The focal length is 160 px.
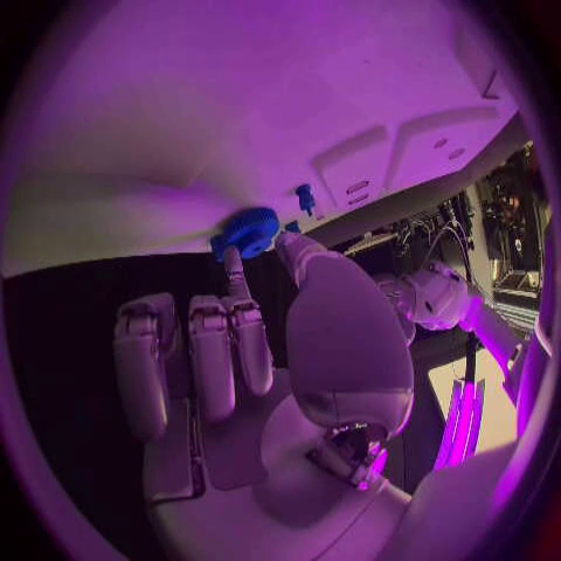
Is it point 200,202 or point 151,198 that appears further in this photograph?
point 200,202

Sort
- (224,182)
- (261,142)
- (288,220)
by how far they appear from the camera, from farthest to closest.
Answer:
(288,220) > (224,182) > (261,142)

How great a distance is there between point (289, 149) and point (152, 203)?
0.278 ft

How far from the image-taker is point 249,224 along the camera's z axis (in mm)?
136

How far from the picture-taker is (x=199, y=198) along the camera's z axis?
9.1 centimetres

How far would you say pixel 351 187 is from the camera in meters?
0.131

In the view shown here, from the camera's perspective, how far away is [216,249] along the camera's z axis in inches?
6.38

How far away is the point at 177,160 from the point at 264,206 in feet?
0.310

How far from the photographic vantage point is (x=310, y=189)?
130 mm

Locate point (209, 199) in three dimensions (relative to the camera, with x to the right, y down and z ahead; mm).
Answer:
(-47, -45, 98)

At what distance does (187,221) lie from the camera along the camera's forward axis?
0.111 metres

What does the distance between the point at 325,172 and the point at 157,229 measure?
0.435ft

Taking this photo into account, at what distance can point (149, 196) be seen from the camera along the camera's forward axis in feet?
0.212

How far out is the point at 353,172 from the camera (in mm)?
105

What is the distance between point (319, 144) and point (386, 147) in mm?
53

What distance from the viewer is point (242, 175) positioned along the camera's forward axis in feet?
0.291

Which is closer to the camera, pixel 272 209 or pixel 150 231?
pixel 150 231

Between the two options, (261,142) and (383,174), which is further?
(383,174)

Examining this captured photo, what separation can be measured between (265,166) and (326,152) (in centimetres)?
4.2

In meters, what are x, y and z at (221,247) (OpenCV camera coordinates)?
(-0.059, -0.028, 0.161)

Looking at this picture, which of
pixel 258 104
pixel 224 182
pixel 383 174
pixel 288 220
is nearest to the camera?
pixel 258 104

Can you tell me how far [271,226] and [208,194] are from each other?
0.068 meters

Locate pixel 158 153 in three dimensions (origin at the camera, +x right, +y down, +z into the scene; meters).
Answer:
(-0.047, -0.041, 0.044)
